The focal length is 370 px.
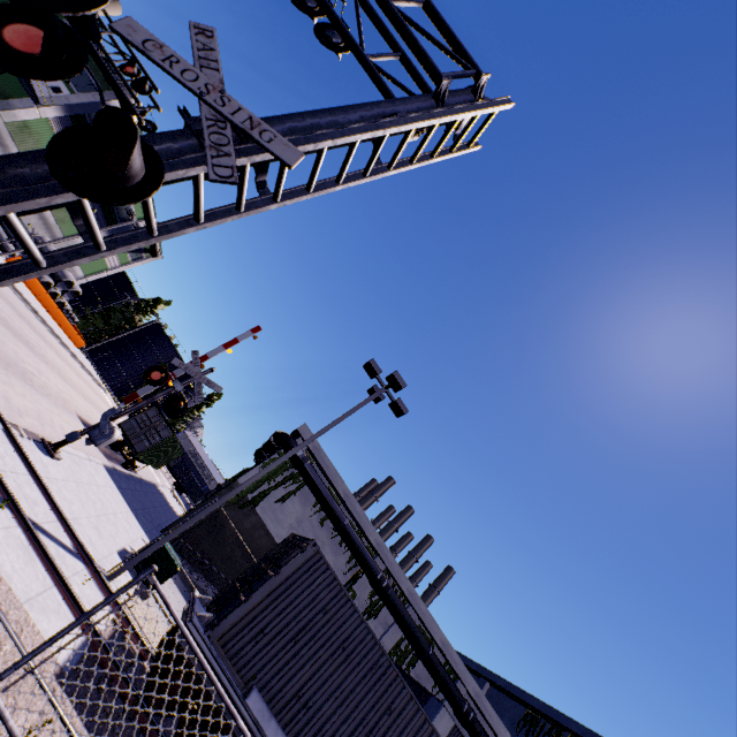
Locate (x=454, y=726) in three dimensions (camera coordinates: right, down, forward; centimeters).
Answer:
(401, 1669, 1720)

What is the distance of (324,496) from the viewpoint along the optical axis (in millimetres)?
24688

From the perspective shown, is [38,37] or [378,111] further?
[378,111]

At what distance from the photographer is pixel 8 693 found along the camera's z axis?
161 inches

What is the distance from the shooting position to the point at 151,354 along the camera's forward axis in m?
66.1

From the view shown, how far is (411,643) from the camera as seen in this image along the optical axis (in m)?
24.2

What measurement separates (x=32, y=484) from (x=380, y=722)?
928 centimetres

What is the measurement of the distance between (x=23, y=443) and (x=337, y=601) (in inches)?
344

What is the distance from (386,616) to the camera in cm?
2511

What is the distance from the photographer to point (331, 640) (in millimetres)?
7969

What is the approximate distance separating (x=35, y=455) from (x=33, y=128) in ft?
118

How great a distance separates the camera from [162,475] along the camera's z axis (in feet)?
203

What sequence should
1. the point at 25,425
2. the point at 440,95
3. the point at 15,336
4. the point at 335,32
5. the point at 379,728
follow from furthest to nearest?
the point at 15,336 > the point at 25,425 > the point at 379,728 > the point at 335,32 > the point at 440,95

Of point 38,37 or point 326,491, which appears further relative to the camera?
point 326,491

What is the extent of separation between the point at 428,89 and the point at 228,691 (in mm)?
11383

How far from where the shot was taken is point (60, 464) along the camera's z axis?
11.1 metres

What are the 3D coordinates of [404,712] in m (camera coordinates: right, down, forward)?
(0.79, 7.53, 8.07)

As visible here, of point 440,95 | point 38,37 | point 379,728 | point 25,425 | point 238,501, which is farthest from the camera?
point 238,501

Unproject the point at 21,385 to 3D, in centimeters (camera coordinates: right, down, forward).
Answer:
(-1272, 61, 1350)

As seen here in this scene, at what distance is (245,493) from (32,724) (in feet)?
66.9

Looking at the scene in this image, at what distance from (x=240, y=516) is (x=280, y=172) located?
24191 mm

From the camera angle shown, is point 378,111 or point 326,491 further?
point 326,491

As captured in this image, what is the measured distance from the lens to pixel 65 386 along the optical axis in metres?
22.4
